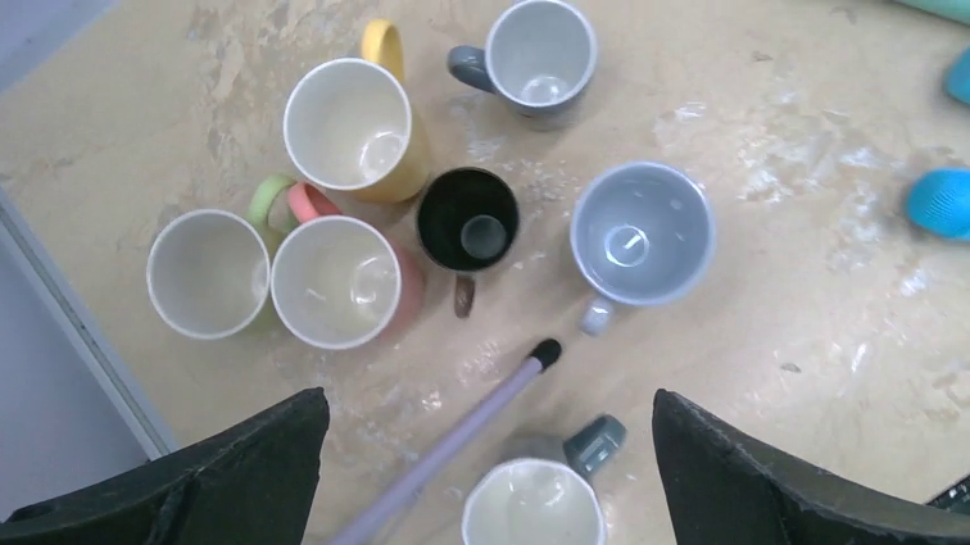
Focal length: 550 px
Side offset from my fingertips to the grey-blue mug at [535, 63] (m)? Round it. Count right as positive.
+0.02
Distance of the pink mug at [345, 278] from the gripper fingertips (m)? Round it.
0.31
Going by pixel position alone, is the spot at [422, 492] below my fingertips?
yes
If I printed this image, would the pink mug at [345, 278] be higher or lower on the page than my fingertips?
higher
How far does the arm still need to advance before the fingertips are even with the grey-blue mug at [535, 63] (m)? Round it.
0.29
